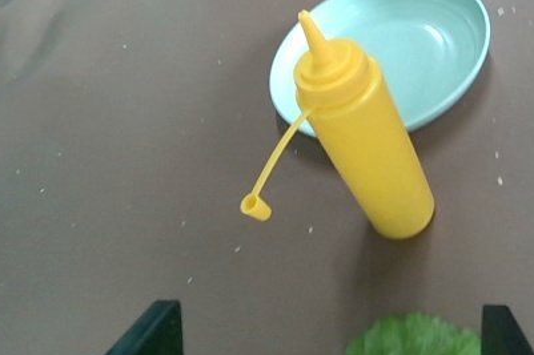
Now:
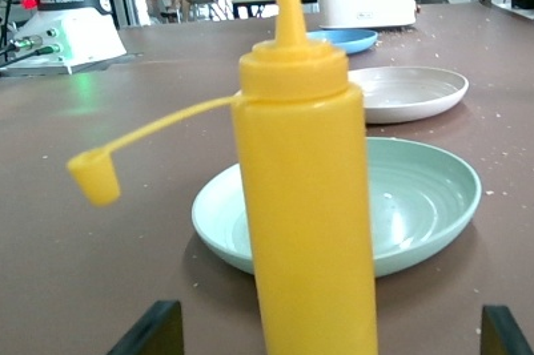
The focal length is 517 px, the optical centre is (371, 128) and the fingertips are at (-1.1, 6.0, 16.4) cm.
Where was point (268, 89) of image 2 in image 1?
[322, 102]
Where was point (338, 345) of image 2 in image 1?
[405, 203]
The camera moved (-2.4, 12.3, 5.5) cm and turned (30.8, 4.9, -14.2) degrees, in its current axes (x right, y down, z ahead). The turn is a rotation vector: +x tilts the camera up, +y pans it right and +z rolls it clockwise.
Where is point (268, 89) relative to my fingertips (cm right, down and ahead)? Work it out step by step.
In image 1: (322, 102)
Lens distortion: small
With the camera's turn undone = (322, 102) rotated by (-30.8, -4.9, 14.2) degrees = (238, 380)
Parallax in y = 380 - 89 = 291 px
Pixels from centre = 380 - 128 = 252 px
Depth = (focal length * move down - pixels from centre * move ahead) / parallax = (517 * 12.3 - 252 * 5.5) / 291 = (6359.1 - 1386) / 291 = 4973.1 / 291 = 17.1 cm
Right of the camera = (x - centre x) * depth / focal length = (268 - 371) * 17.1 / 517 = -3.4 cm
Down from the camera = (y - centre y) * depth / focal length = (89 - 128) * 17.1 / 517 = -1.3 cm
From the fingertips = (right, down, depth) - fingertips = (-3.4, -1.3, 17.1) - (-1.1, 6.0, 16.4) = (-2.3, -7.3, 0.7) cm
Would closing now pinch that exact spot? no
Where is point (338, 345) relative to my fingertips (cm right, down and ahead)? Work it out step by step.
In image 1: (405, 203)
Lens distortion: small
With the camera's turn undone = (405, 203) rotated by (-30.8, -4.9, 14.2) degrees = (297, 546)
Parallax in y = 546 - 345 = 201 px
Pixels from centre = 546 - 128 = 418 px
Depth = (focal length * move down - pixels from centre * move ahead) / parallax = (517 * 12.3 - 418 * 5.5) / 201 = (6359.1 - 2299) / 201 = 4060.1 / 201 = 20.2 cm
Right of the camera = (x - centre x) * depth / focal length = (338 - 371) * 20.2 / 517 = -1.3 cm
Down from the camera = (y - centre y) * depth / focal length = (345 - 128) * 20.2 / 517 = 8.5 cm
From the fingertips = (right, down, depth) - fingertips = (-1.3, 8.5, 20.2) - (-1.1, 6.0, 16.4) = (-0.2, 2.5, 3.8) cm
Would closing now pinch that exact spot? no
